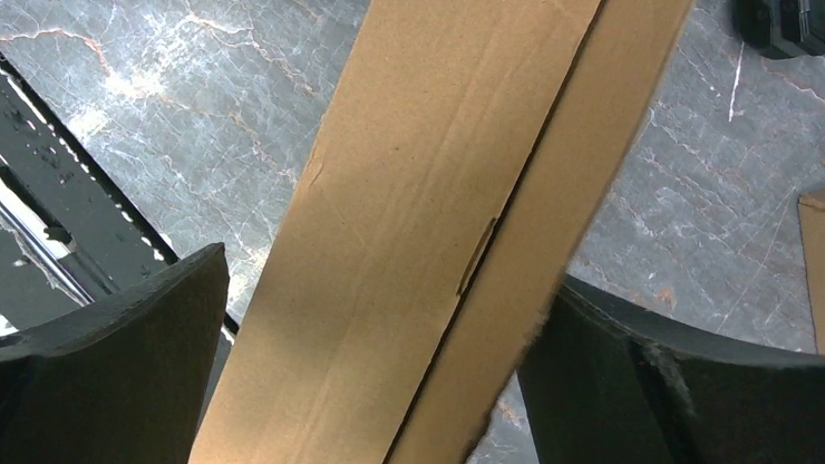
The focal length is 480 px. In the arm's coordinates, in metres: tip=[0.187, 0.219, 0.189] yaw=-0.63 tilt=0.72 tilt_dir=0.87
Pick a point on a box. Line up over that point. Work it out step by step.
Box: at (416, 263)
Going straight down, the gripper lands at: (361, 252)
Gap right in the image ≈ 0.016 m
Gap up in the image ≈ -0.001 m
Image right, in the arm's axes = (cos(yaw), sin(yaw)) = (cos(-0.63), sin(-0.63)) = (0.808, -0.589)
Image up, in the arm's axes = (-sin(yaw), cos(yaw)) = (0.589, 0.808)
Move = gap right · image right + gap up · image up = 0.016 · (0.808, -0.589) + (-0.001) · (0.589, 0.808) = (0.012, -0.010) m
Goal = tip + move = (0.187, 0.219) + (0.012, -0.010) = (0.199, 0.209) m
Length of the move = √(0.012² + (-0.010)²) = 0.016 m
Lined up to begin with (within 0.02 m)? 0.016 < 0.02, so yes
